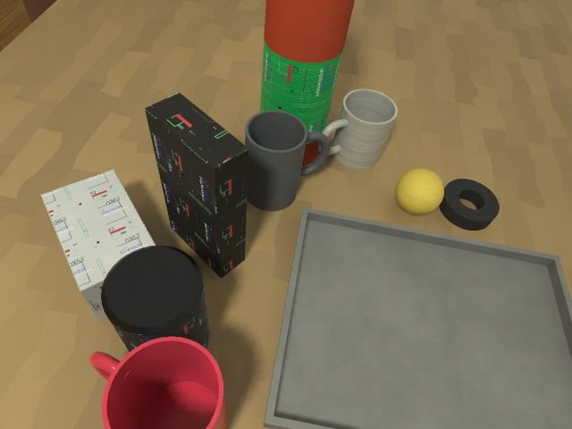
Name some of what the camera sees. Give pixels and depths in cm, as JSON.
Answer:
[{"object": "can", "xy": [156, 297], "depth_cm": 29.9}, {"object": "box", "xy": [201, 180], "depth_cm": 32.8}, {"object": "mug", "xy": [278, 165], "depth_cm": 43.2}]

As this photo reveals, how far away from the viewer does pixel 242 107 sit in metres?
0.606

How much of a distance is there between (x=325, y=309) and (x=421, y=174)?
0.641 ft

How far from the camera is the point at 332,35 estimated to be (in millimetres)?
402

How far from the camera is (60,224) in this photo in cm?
37.7

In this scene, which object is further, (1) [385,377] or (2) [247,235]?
(2) [247,235]

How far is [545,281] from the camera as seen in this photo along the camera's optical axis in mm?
469

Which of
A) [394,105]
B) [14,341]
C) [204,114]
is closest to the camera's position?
[204,114]

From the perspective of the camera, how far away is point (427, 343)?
1.347 feet

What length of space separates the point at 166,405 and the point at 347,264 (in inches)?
9.01

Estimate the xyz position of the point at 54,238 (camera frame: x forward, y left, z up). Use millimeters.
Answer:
(444, 251, -26)

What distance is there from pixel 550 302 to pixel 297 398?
30.4cm

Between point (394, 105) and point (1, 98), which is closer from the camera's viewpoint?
point (394, 105)

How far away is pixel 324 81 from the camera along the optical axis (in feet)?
1.464

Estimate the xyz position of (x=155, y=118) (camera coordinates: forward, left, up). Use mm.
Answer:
(327, 105, 77)

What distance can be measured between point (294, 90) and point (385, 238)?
0.200m

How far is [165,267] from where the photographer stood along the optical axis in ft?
1.030

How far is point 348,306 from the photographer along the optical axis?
1.400 feet
